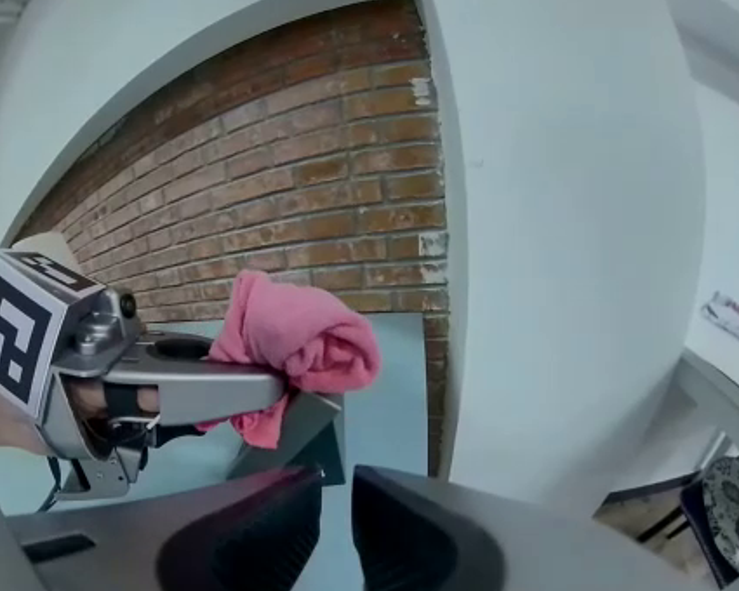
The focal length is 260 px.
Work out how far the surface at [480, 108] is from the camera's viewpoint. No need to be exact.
Approximately 29 cm
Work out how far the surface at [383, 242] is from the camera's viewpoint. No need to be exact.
Approximately 54 cm
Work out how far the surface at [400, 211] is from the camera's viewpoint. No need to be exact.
Approximately 52 cm
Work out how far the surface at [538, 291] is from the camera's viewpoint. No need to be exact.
Approximately 34 cm
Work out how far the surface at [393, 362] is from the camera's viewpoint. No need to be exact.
Approximately 39 cm
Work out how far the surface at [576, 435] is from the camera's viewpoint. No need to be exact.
Approximately 37 cm
